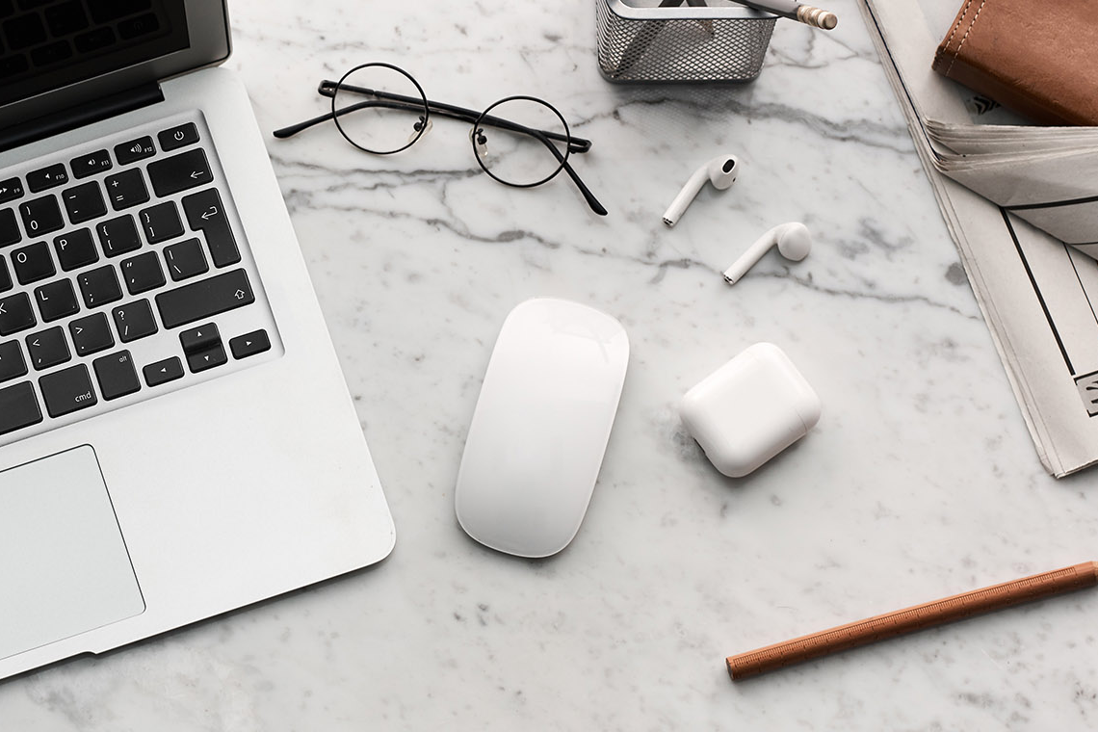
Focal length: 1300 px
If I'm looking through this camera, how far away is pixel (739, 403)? Maybe 56.5 centimetres.
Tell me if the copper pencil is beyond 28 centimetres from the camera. Yes
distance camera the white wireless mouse Estimated at 54.7 centimetres.
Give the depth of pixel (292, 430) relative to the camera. Close to 56.0 centimetres.
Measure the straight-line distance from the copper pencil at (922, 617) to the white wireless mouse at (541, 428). My estimate is 19.1 centimetres.
